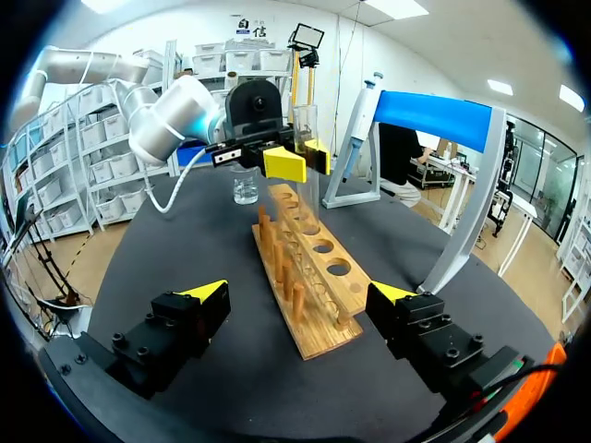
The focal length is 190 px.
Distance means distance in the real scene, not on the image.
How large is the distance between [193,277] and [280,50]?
1.95 m

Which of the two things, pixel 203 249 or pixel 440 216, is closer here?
pixel 203 249

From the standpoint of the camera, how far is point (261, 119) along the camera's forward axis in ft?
0.71

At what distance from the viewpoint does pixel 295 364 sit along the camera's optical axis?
15.2 cm

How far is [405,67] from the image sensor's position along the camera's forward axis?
2333mm

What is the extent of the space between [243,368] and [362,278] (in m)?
0.15

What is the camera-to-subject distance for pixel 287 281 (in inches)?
7.64

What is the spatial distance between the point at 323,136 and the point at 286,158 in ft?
8.51

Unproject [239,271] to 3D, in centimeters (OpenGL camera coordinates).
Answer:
(-8.5, -8.1, -26.2)

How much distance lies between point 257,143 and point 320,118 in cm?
249.7

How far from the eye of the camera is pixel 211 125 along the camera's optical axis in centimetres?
27.0

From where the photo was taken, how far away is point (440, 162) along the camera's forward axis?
1357 millimetres

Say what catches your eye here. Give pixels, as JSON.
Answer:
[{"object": "beaker", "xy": [245, 184]}]

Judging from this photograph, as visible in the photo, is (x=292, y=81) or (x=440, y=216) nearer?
(x=292, y=81)

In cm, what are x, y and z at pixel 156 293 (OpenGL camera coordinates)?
(-20.1, -11.0, -20.4)

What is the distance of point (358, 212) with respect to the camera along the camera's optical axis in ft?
1.39

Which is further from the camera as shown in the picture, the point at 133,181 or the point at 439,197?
the point at 439,197

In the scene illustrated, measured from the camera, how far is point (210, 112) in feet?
0.89
